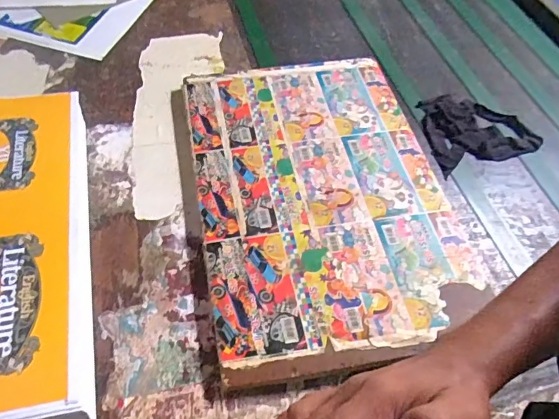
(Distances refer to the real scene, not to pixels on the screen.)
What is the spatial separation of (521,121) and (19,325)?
0.940m

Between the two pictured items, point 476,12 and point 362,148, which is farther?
point 476,12

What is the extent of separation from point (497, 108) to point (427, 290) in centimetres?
55.8

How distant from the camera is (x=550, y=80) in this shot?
1.047 meters

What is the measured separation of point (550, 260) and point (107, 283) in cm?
46.7

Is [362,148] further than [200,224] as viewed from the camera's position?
Yes

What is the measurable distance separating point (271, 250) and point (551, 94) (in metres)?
0.771

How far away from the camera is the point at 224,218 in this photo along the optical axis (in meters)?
0.614

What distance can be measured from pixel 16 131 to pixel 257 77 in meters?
0.377

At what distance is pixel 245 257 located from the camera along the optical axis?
1.918ft

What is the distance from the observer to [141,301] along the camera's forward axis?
55.7cm

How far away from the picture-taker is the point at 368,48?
1.105 meters

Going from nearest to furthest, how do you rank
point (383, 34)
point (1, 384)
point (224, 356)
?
point (1, 384) → point (224, 356) → point (383, 34)

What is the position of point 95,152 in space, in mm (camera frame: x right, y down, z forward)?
(-277, -85, 689)

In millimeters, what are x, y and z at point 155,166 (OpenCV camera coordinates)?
(-181, -64, 678)

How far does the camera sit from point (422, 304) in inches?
22.13

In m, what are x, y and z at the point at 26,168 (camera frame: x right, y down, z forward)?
(-0.324, -0.052, 0.581)

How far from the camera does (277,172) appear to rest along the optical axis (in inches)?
26.14

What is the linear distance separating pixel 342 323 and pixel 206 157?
30.1 cm

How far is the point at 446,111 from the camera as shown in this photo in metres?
0.946

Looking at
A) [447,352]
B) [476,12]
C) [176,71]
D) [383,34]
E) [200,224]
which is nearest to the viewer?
[447,352]

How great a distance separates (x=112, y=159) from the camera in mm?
683

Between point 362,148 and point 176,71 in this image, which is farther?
point 176,71
